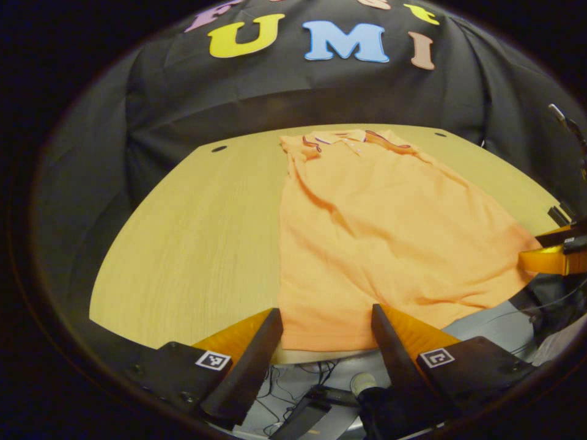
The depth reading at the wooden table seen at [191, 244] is 24.2 centimeters.
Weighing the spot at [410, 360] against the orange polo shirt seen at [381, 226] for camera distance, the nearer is the spot at [410, 360].
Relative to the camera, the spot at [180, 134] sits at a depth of 73.0 centimeters.
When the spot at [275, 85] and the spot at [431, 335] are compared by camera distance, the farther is the spot at [275, 85].
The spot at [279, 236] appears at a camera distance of 23.2 centimeters.
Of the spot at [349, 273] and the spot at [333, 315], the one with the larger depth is the spot at [349, 273].
